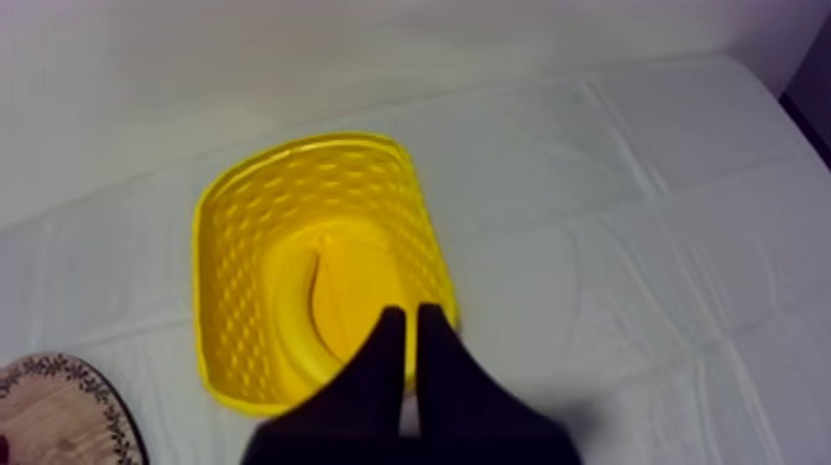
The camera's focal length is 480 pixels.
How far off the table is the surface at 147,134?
54 millimetres
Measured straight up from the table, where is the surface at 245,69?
92 millimetres
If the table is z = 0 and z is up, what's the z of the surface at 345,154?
83 millimetres
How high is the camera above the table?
393 millimetres
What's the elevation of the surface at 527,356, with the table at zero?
0 millimetres
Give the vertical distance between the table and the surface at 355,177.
58 millimetres
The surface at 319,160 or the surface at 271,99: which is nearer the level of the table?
the surface at 271,99
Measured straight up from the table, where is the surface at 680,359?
0 millimetres
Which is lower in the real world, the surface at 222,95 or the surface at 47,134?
the surface at 222,95
